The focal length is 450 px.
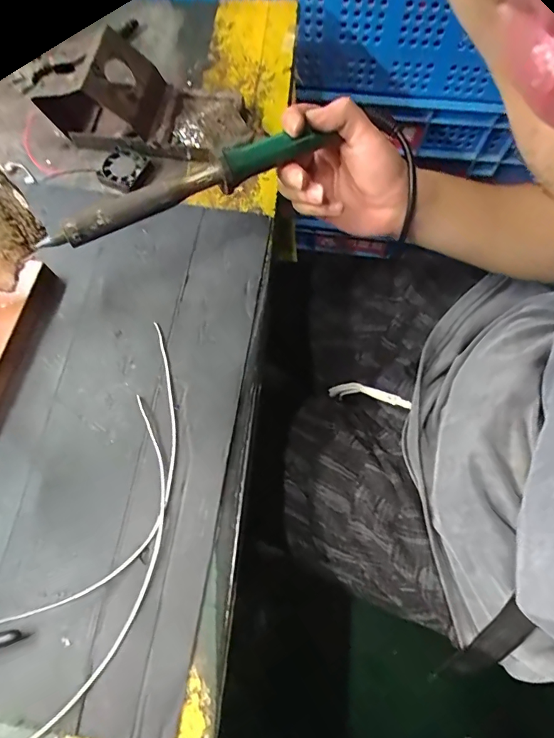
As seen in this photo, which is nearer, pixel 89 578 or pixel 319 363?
pixel 89 578

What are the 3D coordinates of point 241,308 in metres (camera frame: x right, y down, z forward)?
(-0.030, -0.051, 0.386)

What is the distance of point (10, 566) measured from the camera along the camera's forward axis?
326 millimetres

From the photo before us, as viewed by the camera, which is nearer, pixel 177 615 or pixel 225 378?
pixel 177 615

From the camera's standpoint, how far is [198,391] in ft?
1.18

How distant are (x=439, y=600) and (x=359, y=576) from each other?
79mm

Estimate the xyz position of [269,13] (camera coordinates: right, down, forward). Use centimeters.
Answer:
(-0.8, -39.0, 49.7)

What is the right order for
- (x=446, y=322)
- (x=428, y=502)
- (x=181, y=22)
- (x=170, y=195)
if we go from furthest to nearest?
1. (x=181, y=22)
2. (x=446, y=322)
3. (x=428, y=502)
4. (x=170, y=195)

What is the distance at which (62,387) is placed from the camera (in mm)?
366

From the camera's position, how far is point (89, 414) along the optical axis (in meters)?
0.36

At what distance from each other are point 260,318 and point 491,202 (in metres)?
0.22

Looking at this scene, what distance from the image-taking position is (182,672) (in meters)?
0.30

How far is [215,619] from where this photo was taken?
1.014 ft

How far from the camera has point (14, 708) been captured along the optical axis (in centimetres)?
29.5

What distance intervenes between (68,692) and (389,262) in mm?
490

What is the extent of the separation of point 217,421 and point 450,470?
19.0cm

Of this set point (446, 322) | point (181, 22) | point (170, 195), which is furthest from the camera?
point (181, 22)

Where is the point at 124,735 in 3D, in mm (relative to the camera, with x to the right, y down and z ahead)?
(-96, 231, 286)

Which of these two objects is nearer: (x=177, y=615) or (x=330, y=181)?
(x=177, y=615)

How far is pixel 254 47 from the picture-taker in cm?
48.8

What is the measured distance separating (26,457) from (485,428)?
1.164 ft

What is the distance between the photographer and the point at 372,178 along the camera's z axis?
357 mm

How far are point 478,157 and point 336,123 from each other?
1.574ft
